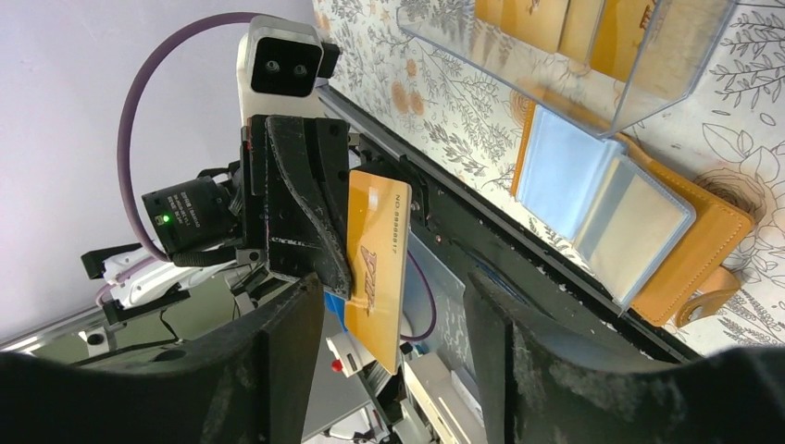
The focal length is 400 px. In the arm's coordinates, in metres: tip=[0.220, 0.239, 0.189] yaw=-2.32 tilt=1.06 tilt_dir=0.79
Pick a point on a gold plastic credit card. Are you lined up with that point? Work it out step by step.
Gold plastic credit card: at (380, 194)
Where the gripper would land if it went straight down: (700, 131)
Offset right in the image ≈ -0.040 m
Offset up in the image ≈ 0.001 m
Image right, in the arm's axes = (cos(yaw), sin(yaw)) = (cos(-2.32), sin(-2.32)) = (-0.681, -0.732)
Image up, in the arm's axes = (-sin(yaw), cos(yaw)) = (0.732, -0.681)
Move = offset right · image right + offset up · image up = -0.040 · (-0.681, -0.732) + 0.001 · (0.732, -0.681) = (0.028, 0.029) m
Target = tip + move = (0.220, 0.239) + (0.028, 0.029) = (0.248, 0.268) m
Distance to move = √(0.028² + 0.029²) = 0.040 m
Lined up (within 0.02 m)? 0.040 ≥ 0.02, so no
